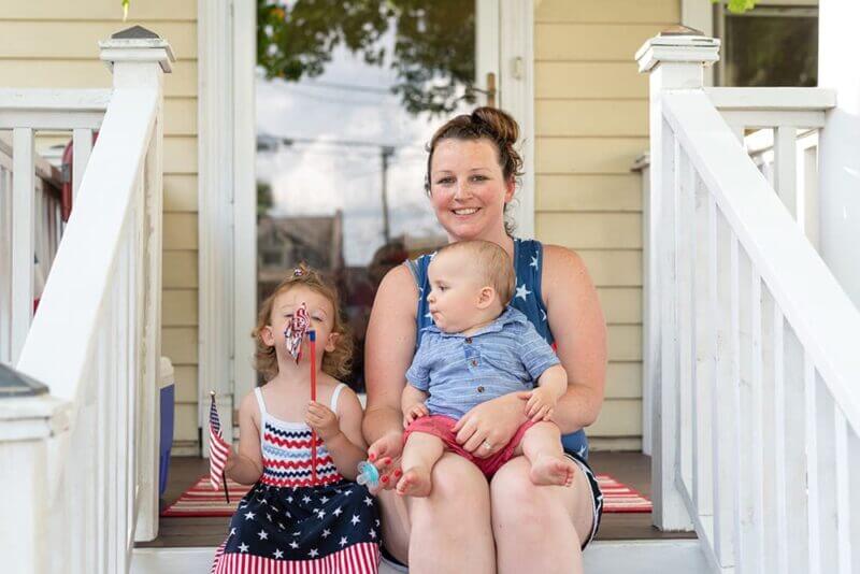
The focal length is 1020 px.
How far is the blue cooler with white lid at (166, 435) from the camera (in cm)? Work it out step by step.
Edges: (163, 356), (163, 497)
Real size ≈ 37.7 cm
Size in the image = 497 − 356 = 141 px
Depth = focal length × real size / size in the image = 1020 × 37.7 / 141 = 272.7 cm
